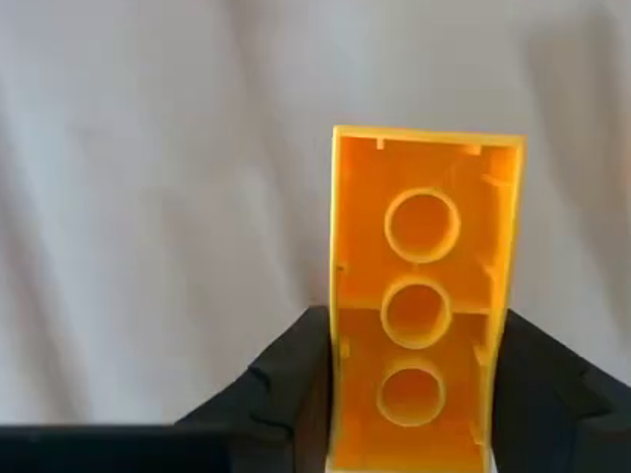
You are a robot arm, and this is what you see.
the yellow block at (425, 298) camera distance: 88 mm
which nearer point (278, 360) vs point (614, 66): point (278, 360)
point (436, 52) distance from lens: 164 mm
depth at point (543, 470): 68 mm
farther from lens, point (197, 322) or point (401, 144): point (197, 322)
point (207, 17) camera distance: 175 mm
